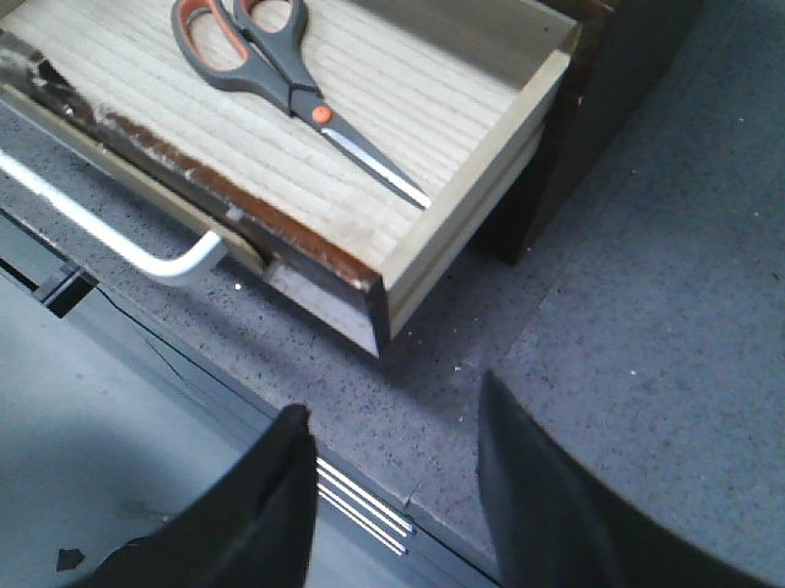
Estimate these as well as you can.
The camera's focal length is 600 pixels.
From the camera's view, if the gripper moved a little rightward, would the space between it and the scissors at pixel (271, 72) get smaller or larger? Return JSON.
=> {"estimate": "larger"}
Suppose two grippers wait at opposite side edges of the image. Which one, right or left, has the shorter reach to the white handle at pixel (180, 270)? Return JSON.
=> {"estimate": "left"}
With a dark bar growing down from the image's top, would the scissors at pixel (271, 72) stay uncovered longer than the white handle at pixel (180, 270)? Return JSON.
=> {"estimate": "no"}
